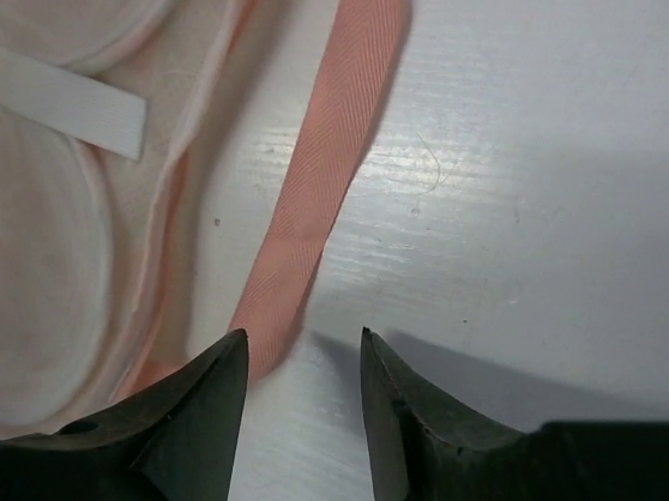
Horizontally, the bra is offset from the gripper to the left.
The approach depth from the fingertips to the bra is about 96 mm.
